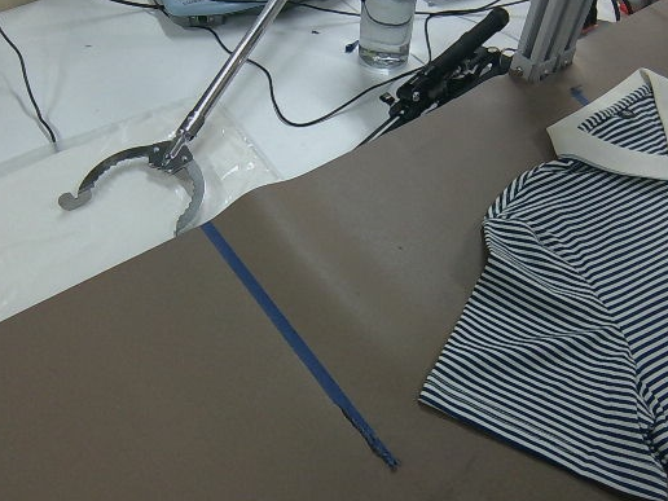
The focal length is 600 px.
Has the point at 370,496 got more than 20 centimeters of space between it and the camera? Yes
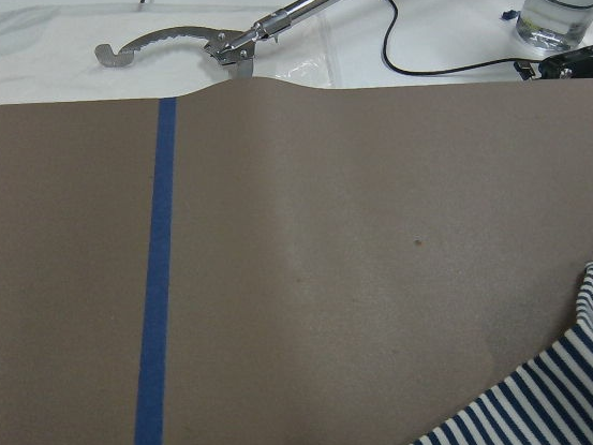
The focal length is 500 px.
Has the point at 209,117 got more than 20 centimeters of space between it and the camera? Yes
